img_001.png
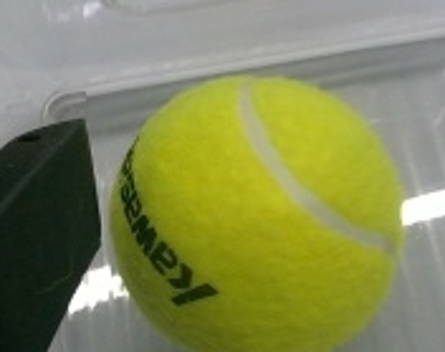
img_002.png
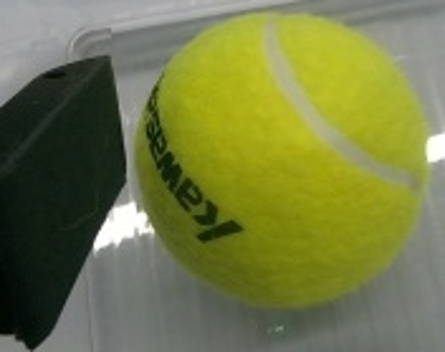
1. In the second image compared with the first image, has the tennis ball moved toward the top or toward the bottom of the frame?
toward the top
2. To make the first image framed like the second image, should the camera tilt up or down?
down
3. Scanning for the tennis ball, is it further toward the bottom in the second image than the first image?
no
